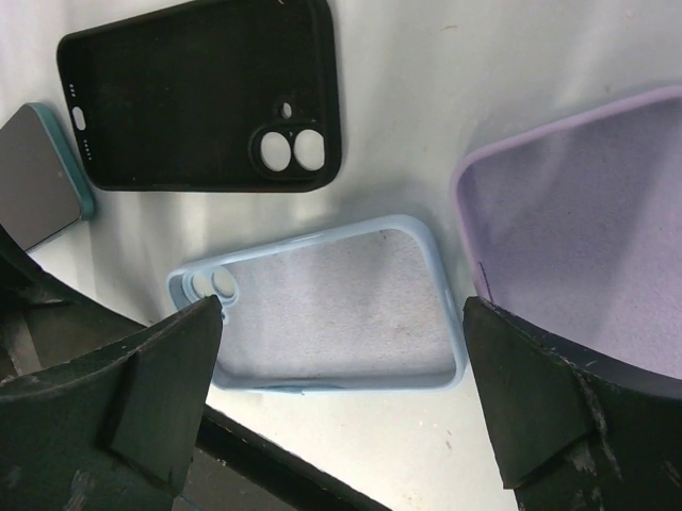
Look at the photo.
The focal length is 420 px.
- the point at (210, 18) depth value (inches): 7
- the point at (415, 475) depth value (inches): 8
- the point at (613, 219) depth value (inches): 5
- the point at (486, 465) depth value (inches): 7
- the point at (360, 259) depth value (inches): 7
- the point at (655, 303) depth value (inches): 5
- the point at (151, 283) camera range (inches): 10
